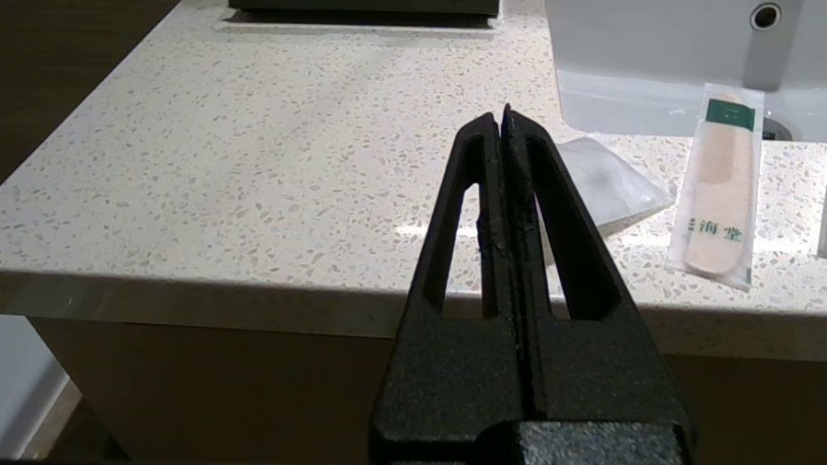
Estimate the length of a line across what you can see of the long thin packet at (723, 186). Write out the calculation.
Real size ≈ 3.9 cm
Edges: (682, 183), (757, 189)
Size in pixels = √((757 − 682)² + (189 − 183)²) = 75 px
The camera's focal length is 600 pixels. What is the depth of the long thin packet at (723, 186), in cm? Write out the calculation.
Distance = focal length × real size ÷ size in pixels = 600 × 3.9 ÷ 75 = 31.2 cm
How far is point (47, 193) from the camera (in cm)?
32.4
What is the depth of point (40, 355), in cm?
51.0
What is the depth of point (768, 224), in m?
0.305
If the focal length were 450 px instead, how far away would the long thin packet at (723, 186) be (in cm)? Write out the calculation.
Distance = focal length × real size ÷ size in pixels = 450 × 3.9 ÷ 75 = 23.4 cm
